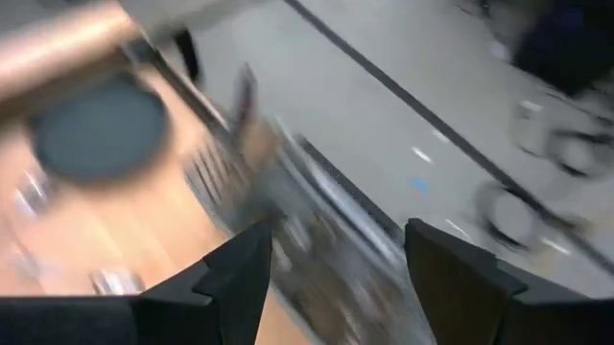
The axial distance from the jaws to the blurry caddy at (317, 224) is 7.0 in.
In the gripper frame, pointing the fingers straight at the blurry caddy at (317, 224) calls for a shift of 0.1 in left and 4.0 in down.
